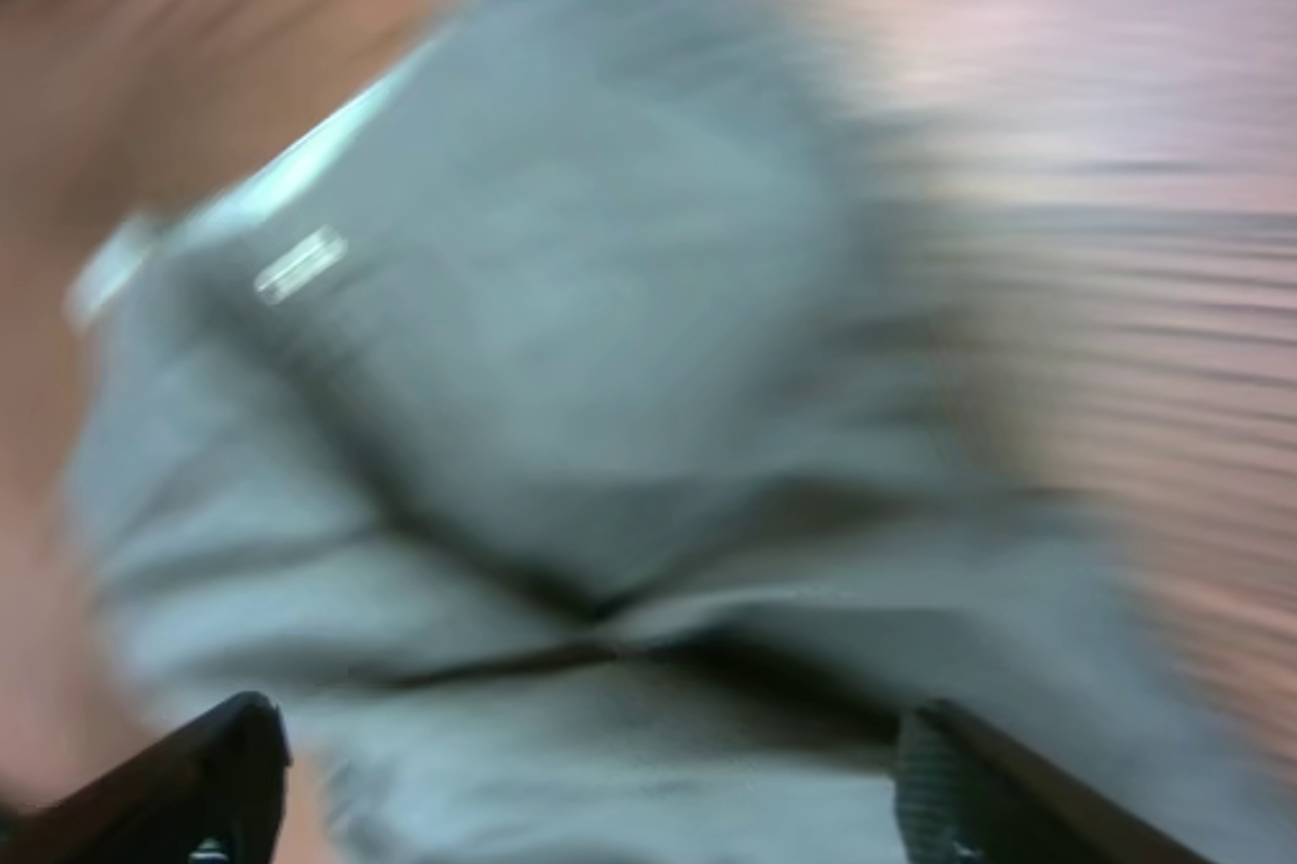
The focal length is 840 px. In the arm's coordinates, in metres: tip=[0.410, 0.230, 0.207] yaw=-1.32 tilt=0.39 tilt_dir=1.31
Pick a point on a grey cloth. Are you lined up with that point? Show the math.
Grey cloth: at (571, 450)
Spot straight below the gripper: (801, 398)
Gap right in the picture ≈ -0.085 m
Gap up in the picture ≈ -0.027 m
Picture right, in the arm's axes = (cos(yaw), sin(yaw)) = (cos(-1.32), sin(-1.32)) = (0.248, -0.969)
Picture up, in the arm's axes = (-sin(yaw), cos(yaw)) = (0.969, 0.248)
Move = gap right × picture right + gap up × picture up = -0.085 × (0.248, -0.969) + (-0.027) × (0.969, 0.248) = (-0.047, 0.076) m
New position = tip + move = (0.410, 0.230) + (-0.047, 0.076) = (0.363, 0.306) m
Distance to move = √((-0.047)² + 0.076²) = 0.089 m
Lined up (within 0.02 m)? 0.089 ≥ 0.02, so no
